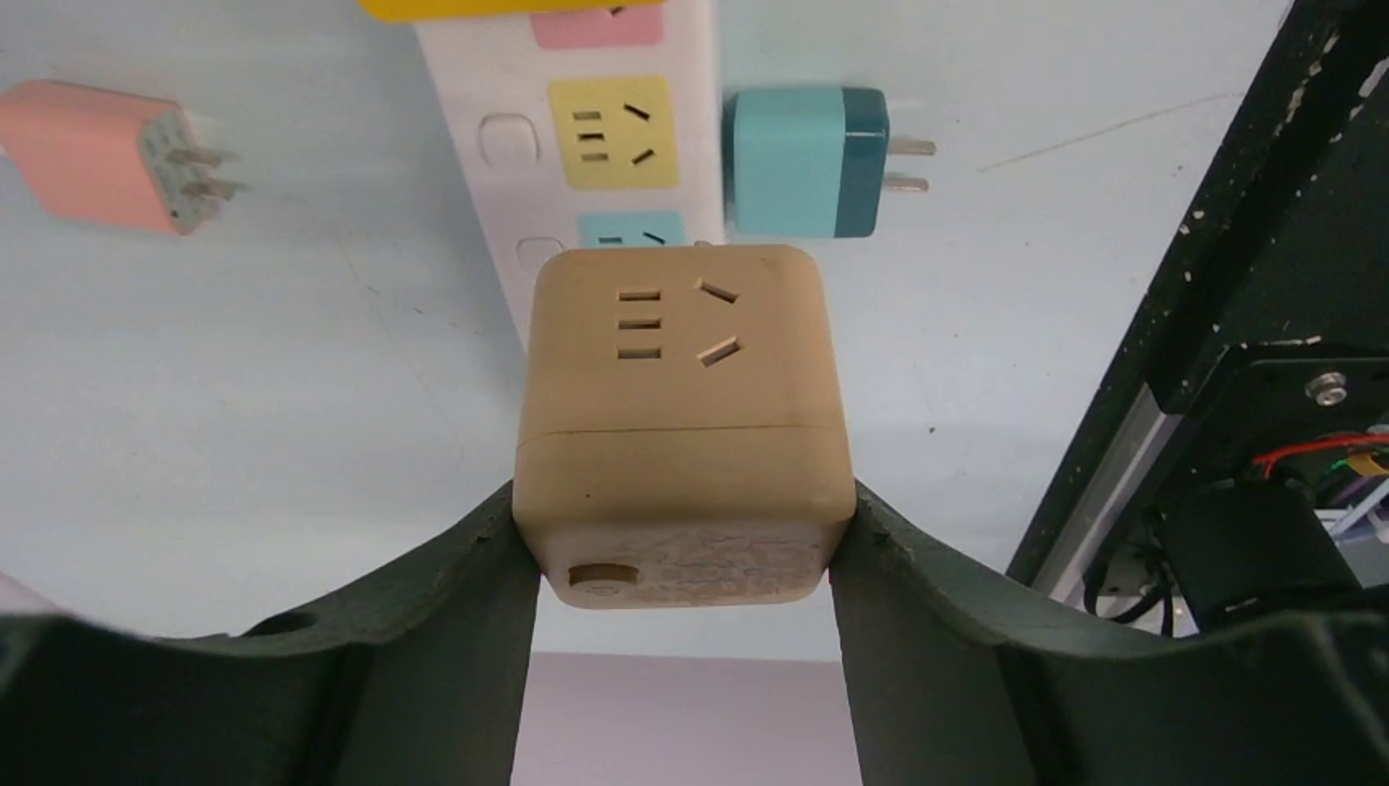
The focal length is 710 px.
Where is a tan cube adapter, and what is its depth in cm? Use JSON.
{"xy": [682, 503], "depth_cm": 11.0}
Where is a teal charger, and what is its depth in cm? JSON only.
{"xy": [813, 140], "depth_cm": 20.4}
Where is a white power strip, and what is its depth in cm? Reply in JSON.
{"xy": [575, 187], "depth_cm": 21.4}
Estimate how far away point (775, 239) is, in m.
0.26
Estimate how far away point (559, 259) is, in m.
0.13
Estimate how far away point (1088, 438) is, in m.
0.34
